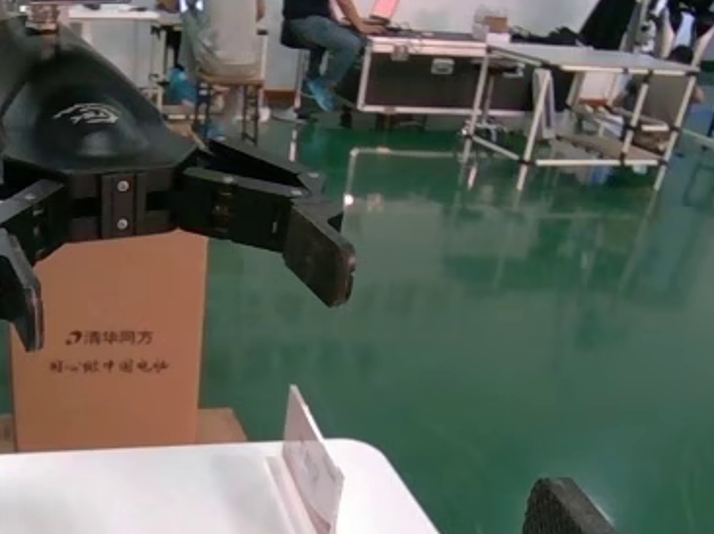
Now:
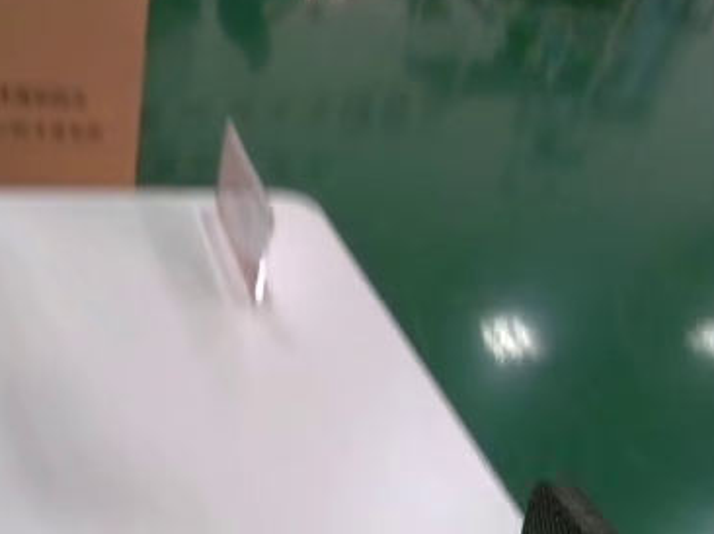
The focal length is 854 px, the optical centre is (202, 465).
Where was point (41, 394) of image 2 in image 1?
out of view
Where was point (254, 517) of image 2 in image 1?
out of view
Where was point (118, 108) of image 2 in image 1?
[178, 335]
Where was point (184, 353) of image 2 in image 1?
out of view
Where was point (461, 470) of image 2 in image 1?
out of view
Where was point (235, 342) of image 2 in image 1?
out of view
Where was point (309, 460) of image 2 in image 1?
out of view
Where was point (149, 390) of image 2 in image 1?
out of view
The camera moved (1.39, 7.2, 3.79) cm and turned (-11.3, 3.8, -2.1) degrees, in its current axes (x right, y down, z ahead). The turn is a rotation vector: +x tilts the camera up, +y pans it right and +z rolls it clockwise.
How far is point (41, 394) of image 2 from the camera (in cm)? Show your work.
Same point in image 1: out of view, so can't triangulate
Depth ≈ 69.3 cm
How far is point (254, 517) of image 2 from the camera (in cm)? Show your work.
Same point in image 1: out of view, so can't triangulate
Depth ≈ 60.8 cm
